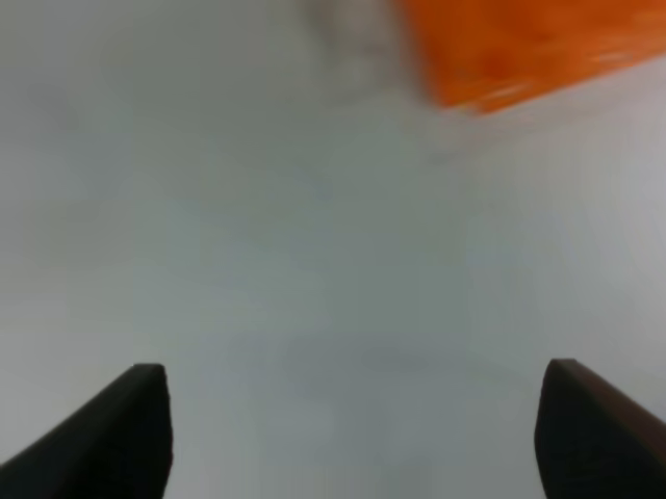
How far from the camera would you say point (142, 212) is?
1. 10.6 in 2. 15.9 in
1
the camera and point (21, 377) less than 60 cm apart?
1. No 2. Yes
2
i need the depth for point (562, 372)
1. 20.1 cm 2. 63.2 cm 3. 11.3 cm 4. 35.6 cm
3
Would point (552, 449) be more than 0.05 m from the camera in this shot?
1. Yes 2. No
1
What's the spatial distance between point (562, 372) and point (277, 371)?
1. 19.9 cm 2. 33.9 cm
1
